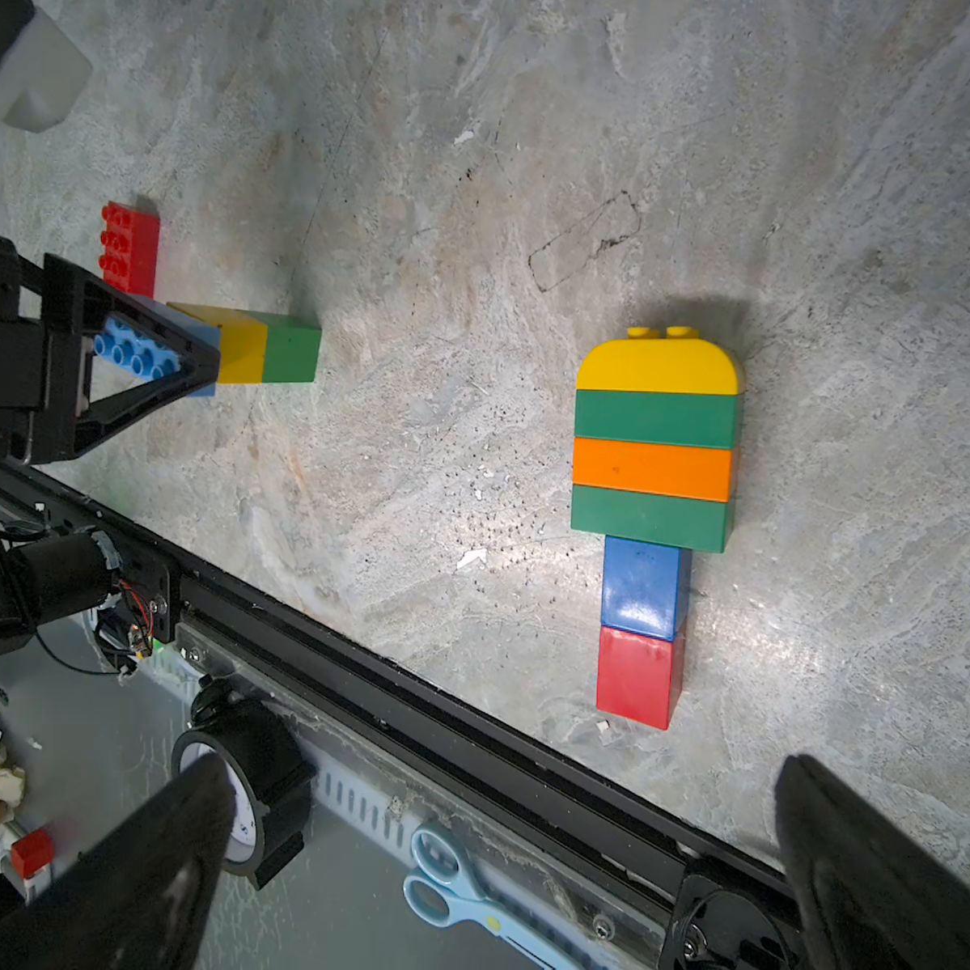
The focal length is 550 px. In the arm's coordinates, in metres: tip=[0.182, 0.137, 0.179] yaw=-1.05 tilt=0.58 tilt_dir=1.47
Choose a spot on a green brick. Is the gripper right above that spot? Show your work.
Green brick: pixel (684, 523)
Spot straight below the gripper: (668, 566)
Gap right in the image ~ 0.005 m
Gap up in the image ~ 0.018 m
Image right, in the arm's axes = (cos(yaw), sin(yaw)) = (cos(-1.05), sin(-1.05)) = (0.498, -0.867)
Image up, in the arm's axes = (-sin(yaw), cos(yaw)) = (0.867, 0.498)
Move = gap right * image right + gap up * image up = 0.005 * (0.498, -0.867) + 0.018 * (0.867, 0.498) = (0.018, 0.005) m
Goal = tip + move = (0.182, 0.137) + (0.018, 0.005) = (0.200, 0.142) m
Distance to move = sqrt(0.018**2 + 0.005**2) = 0.019 m
Lined up (within 0.02 m)? 0.019 < 0.02, so yes
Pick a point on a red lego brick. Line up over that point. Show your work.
Red lego brick: pixel (641, 661)
Spot straight below the gripper: (668, 566)
Gap right in the image ~ -0.010 m
Gap up in the image ~ -0.042 m
Image right, in the arm's axes = (cos(yaw), sin(yaw)) = (cos(-1.05), sin(-1.05)) = (0.498, -0.867)
Image up, in the arm's axes = (-sin(yaw), cos(yaw)) = (0.867, 0.498)
Move = gap right * image right + gap up * image up = -0.010 * (0.498, -0.867) + (-0.042) * (0.867, 0.498) = (-0.041, -0.012) m
Goal = tip + move = (0.182, 0.137) + (-0.041, -0.012) = (0.141, 0.125) m
Distance to move = sqrt((-0.041)**2 + (-0.012)**2) = 0.043 m
Lined up already (within 0.02 m)? 0.043 >= 0.02, so no
